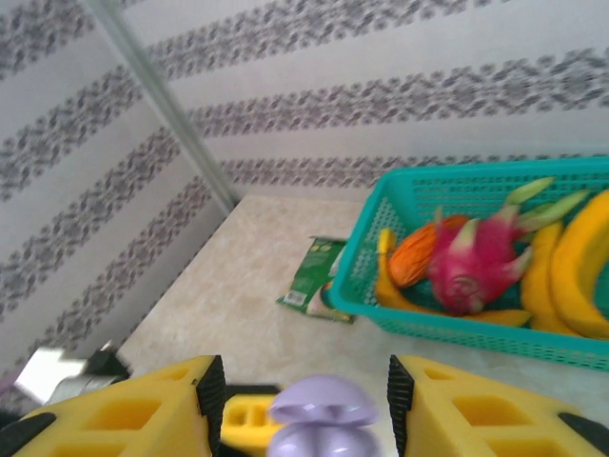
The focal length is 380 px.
What depth would a depth sensor at the camera report for pixel column 166, row 408?
Somewhere near 6.6 cm.
the camera and pixel column 550, row 254 more than 30 cm apart?
Yep
Compute the depth of pixel column 327, row 429 in camera coordinates.
The depth is 15.9 cm.
Give me the depth of pixel column 111, row 98.
69.8 cm, roughly.
Say which is more distant from the camera: pixel column 255, row 153 or pixel column 494, row 437.
It would be pixel column 255, row 153.
Not the pixel distance, the real one: how far is pixel column 327, row 429 from pixel column 414, row 265?
roughly 37.8 cm
